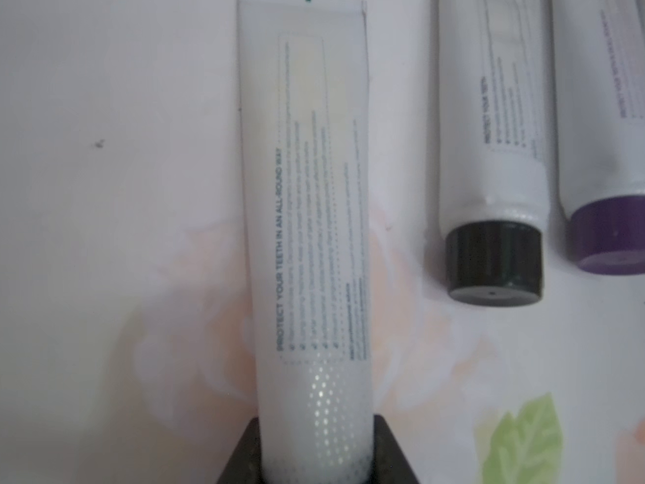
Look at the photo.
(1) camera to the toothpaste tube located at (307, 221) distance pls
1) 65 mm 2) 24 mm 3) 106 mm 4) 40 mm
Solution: 3)
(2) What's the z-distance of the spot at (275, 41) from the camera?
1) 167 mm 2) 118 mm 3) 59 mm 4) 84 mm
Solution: 2)
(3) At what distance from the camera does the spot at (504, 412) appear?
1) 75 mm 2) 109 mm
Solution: 2)
